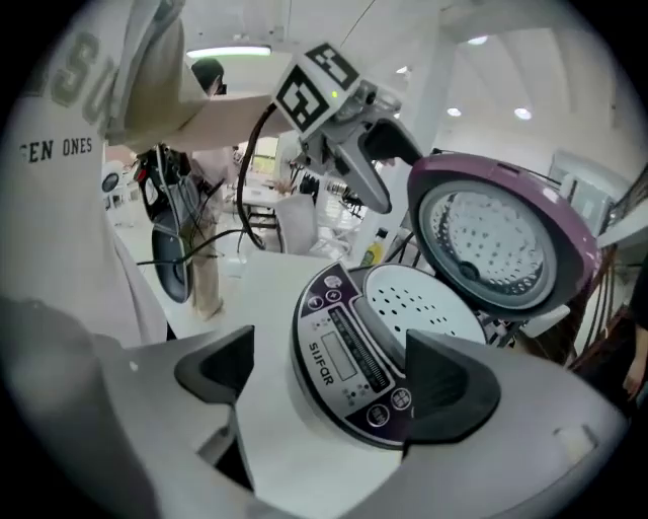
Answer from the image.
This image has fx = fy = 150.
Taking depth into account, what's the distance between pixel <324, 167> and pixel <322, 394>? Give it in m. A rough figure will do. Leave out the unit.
0.25

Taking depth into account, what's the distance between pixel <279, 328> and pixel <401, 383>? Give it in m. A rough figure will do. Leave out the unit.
0.29

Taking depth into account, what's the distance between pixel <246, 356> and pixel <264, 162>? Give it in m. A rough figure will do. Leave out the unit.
5.82

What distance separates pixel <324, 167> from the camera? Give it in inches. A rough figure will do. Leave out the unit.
8

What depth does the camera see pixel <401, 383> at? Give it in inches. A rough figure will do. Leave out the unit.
3

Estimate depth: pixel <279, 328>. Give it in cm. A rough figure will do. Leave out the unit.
32

